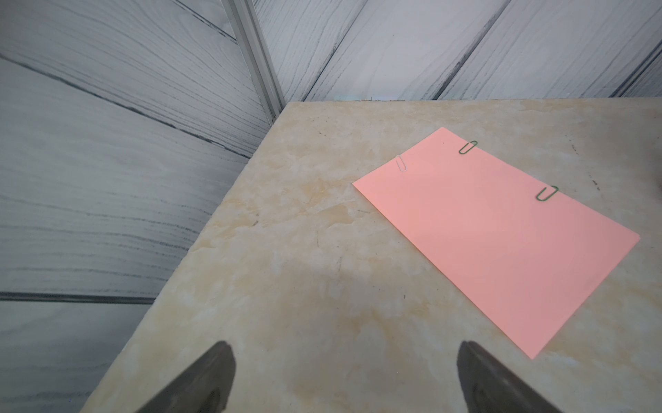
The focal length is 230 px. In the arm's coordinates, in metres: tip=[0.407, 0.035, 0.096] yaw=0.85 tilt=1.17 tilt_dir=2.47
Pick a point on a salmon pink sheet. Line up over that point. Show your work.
Salmon pink sheet: pixel (501, 236)
Where the gripper would land: (354, 379)
Offset right in the picture ~ 0.135 m
Offset up in the picture ~ 0.096 m
Picture right, in the arm's axes = (cos(yaw), sin(yaw)) = (cos(0.85), sin(0.85)) = (0.660, 0.751)
Picture up, in the arm's axes = (-sin(yaw), cos(yaw)) = (-0.751, 0.660)
Move = offset right * picture right + offset up * picture up = 0.135 * (0.660, 0.751) + 0.096 * (-0.751, 0.660) = (0.017, 0.165) m
Goal = tip + move = (0.407, 0.035) + (0.017, 0.165) = (0.424, 0.200) m
Distance to move = sqrt(0.017**2 + 0.165**2) = 0.166 m
Lined up before the move (within 0.02 m)? 0.166 >= 0.02, so no
